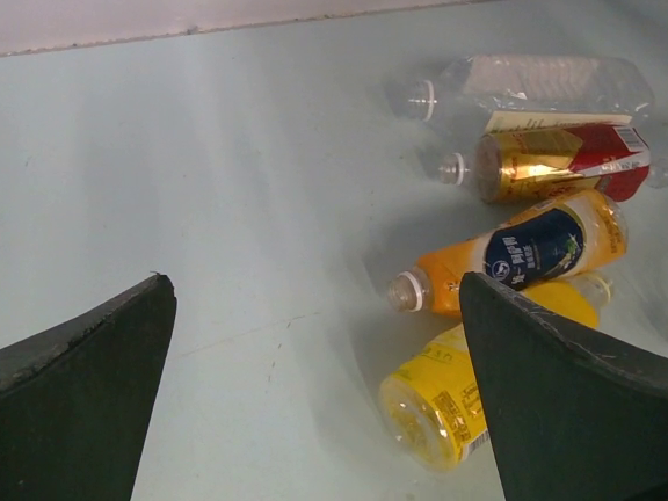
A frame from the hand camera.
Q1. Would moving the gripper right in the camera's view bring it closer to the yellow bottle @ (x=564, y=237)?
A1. Yes

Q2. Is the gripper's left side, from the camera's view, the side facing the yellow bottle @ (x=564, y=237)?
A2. No

